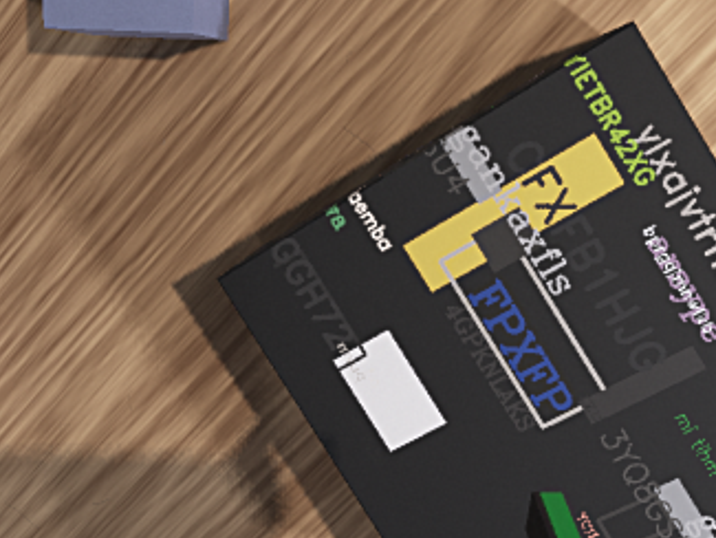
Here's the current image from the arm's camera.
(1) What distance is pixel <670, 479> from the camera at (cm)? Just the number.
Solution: 23.5
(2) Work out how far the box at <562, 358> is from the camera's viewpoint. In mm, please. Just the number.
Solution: 232
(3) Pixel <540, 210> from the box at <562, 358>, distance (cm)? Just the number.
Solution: 4.2
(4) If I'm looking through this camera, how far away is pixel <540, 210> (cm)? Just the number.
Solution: 22.4
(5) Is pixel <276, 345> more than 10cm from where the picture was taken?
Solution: yes
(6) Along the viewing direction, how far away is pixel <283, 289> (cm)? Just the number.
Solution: 23.9
